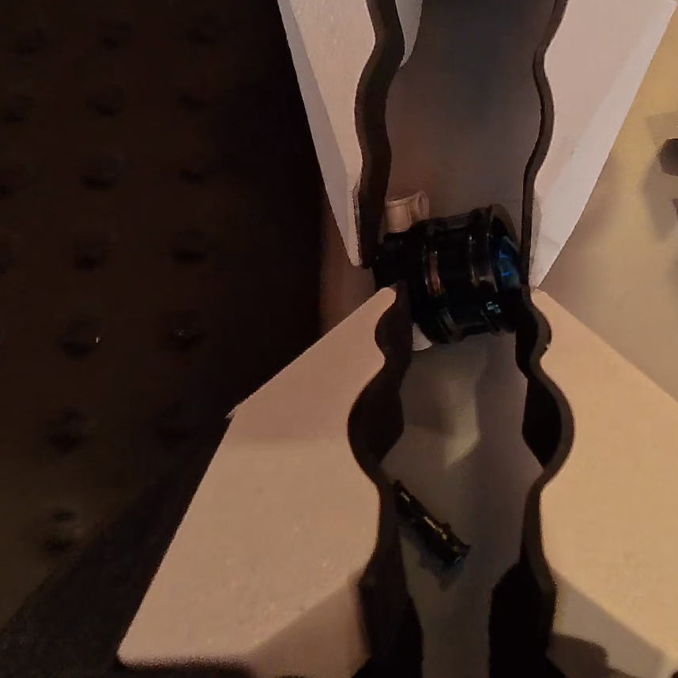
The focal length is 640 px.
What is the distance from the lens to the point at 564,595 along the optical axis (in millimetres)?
65

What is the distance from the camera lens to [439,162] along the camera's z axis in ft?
0.591

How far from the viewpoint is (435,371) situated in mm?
161

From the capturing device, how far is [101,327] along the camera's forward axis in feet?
0.527

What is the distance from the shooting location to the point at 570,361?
10.0 cm

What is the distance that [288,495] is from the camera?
0.271 feet

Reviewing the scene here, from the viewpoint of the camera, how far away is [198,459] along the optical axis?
9.1cm

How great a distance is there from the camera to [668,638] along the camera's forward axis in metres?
0.058
